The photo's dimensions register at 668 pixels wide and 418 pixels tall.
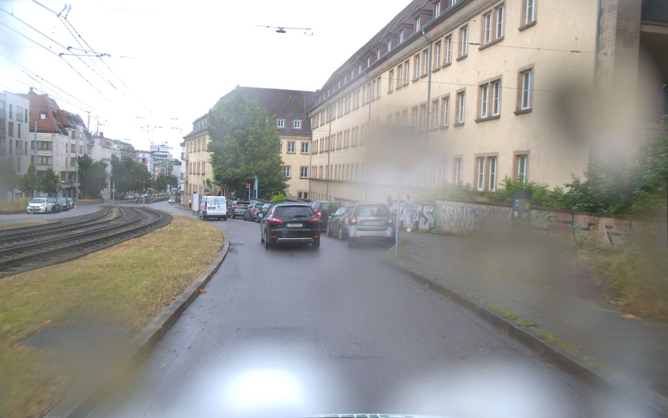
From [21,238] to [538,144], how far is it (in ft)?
70.5

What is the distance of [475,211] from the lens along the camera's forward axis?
23.5 meters

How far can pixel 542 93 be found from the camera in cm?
2539

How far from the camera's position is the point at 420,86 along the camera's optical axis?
1628 inches

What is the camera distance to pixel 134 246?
15634mm

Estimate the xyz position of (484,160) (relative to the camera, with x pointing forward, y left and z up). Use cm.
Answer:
(3127, -810, 241)

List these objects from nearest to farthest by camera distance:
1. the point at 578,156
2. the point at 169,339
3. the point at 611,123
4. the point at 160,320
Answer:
the point at 169,339, the point at 160,320, the point at 611,123, the point at 578,156

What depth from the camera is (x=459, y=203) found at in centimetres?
2452

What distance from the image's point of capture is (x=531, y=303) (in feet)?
24.4

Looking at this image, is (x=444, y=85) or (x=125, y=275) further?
(x=444, y=85)

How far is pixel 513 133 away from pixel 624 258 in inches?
824

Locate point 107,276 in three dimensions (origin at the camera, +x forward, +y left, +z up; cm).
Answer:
(969, 400, -117)

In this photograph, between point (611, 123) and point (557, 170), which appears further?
point (557, 170)

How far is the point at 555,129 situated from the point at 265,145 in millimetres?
45975

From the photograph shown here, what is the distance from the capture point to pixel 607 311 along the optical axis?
698cm

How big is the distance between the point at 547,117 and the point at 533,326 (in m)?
20.7

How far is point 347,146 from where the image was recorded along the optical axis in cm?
6628

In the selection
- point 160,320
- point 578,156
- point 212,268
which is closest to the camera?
point 160,320

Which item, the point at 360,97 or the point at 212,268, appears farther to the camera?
the point at 360,97

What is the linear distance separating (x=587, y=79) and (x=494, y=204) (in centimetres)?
598

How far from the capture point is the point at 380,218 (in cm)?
1923

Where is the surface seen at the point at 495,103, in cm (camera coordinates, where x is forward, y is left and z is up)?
(3046, -848, 528)

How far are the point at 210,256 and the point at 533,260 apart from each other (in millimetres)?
7928
